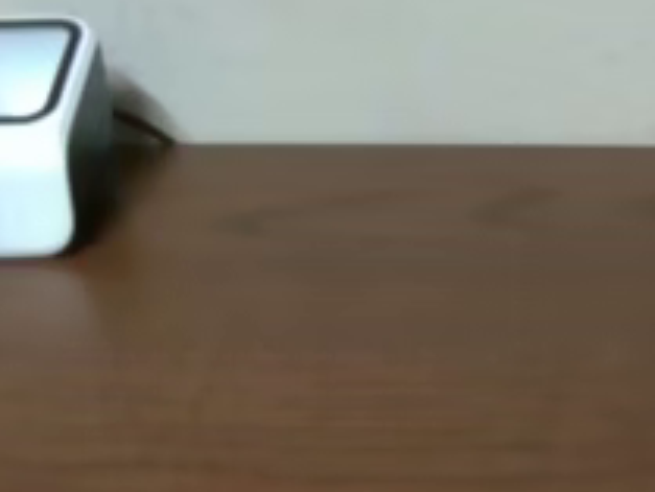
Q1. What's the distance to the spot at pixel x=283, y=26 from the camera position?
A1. 59.1 cm.

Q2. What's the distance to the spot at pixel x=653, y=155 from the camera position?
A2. 57.3 cm.

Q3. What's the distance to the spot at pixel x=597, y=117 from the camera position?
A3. 58.5 cm.

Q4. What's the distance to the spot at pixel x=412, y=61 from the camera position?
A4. 58.8 cm.

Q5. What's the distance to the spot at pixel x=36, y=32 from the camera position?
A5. 55.4 cm.

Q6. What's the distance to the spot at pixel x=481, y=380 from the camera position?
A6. 39.7 cm.

